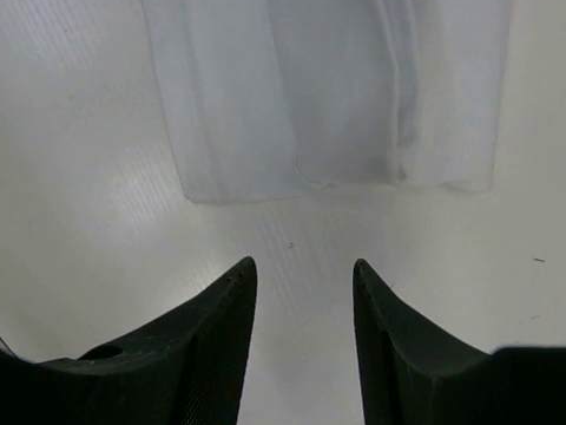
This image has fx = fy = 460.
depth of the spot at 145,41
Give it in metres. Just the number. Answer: 0.232
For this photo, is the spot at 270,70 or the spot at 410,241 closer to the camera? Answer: spot at 270,70
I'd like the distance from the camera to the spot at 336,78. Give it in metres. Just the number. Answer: 0.239
